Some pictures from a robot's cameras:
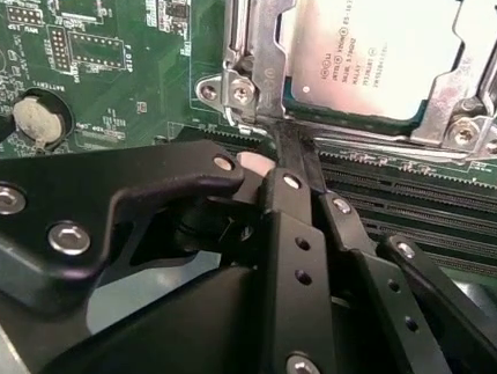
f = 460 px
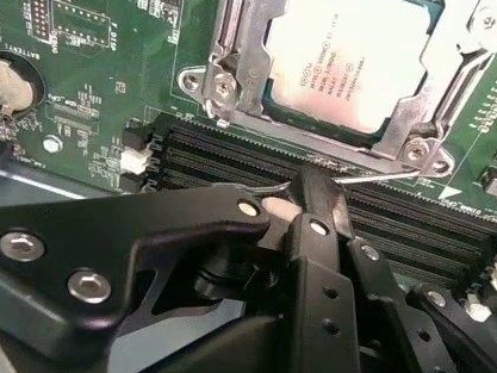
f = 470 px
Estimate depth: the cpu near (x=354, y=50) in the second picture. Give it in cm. I'd say 14.5 cm.
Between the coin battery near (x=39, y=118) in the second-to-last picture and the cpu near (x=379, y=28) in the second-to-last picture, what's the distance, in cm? About 12.7 cm apart.
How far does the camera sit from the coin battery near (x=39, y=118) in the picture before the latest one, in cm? About 17.4 cm from the camera.
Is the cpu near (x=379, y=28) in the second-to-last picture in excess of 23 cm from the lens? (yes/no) no
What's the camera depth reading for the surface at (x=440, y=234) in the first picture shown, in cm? It's 16.7 cm away.
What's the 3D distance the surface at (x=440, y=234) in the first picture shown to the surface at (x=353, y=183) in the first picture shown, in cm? They're about 3.8 cm apart.
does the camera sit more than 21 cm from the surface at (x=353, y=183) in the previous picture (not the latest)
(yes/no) no
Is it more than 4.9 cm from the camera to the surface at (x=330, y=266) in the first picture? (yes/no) yes
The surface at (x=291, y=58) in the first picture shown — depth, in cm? That's 13.5 cm.
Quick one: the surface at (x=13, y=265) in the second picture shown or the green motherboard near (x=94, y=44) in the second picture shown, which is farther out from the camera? The green motherboard near (x=94, y=44) in the second picture shown is the farther one.
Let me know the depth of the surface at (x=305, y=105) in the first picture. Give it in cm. That's 14.3 cm.
